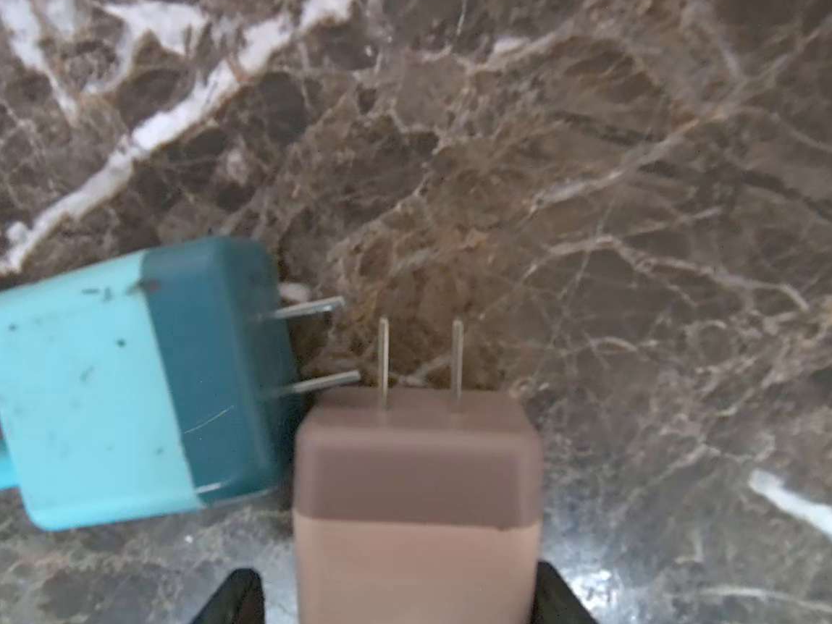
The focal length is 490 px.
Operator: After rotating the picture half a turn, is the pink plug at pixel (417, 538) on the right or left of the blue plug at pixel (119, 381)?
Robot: left
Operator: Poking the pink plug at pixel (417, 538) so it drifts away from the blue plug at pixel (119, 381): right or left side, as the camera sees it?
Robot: left
